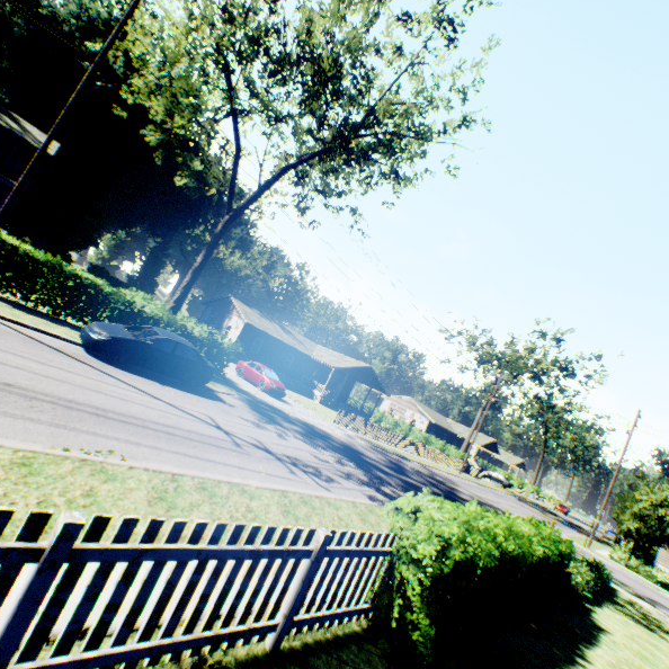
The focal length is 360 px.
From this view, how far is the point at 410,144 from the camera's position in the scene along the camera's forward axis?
22.5 meters

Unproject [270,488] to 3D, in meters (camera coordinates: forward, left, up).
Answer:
(7.92, 1.41, -3.40)

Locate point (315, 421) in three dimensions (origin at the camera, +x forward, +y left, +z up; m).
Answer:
(23.06, 1.21, -5.62)

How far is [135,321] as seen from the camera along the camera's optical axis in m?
16.8

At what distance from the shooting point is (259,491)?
7.42 m

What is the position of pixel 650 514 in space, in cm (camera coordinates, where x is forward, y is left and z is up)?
(2792, -2400, -1370)

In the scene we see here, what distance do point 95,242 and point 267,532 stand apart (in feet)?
172

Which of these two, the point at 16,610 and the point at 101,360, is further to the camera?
the point at 101,360

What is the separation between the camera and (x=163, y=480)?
19.4ft

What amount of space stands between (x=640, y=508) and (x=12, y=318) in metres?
40.0

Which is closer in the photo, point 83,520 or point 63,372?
point 83,520

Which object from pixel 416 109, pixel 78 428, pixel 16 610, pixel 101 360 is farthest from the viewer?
pixel 416 109

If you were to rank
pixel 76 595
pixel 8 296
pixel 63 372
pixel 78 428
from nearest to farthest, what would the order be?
pixel 76 595 → pixel 78 428 → pixel 63 372 → pixel 8 296

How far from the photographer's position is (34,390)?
7082mm

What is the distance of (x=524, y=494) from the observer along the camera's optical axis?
63.3 metres

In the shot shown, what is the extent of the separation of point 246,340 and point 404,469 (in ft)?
74.6

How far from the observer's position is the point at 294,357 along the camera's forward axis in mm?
43451

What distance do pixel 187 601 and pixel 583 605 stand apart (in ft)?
46.5

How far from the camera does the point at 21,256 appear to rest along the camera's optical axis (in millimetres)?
13432

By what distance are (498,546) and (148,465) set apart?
19.6 ft

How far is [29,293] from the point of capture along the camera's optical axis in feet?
46.2

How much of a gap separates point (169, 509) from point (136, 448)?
87.3 inches

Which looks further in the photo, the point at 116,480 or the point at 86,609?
the point at 116,480
